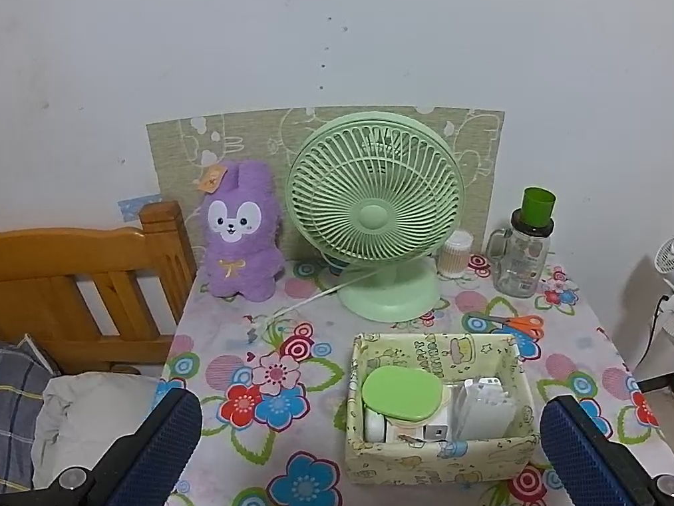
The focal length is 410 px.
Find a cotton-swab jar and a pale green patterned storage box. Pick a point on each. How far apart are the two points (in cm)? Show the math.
Cotton-swab jar: pixel (455, 254), depth ≈ 70.1 cm
Pale green patterned storage box: pixel (440, 459), depth ≈ 37.3 cm
Gap in the image plane ≈ 23.2 cm
Depth gap = 70.1 - 37.3 = 32.8 cm
Distance = sqrt(gap in the image plane^2 + depth gap^2) = sqrt(23.2^2 + 32.8^2) = 40.2 cm
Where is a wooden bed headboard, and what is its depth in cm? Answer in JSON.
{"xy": [51, 289], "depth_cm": 70.4}
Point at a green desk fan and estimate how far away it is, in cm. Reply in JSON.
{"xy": [375, 216], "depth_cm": 47.4}
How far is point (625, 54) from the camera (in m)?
0.560
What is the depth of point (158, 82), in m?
0.535
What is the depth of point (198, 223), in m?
0.701
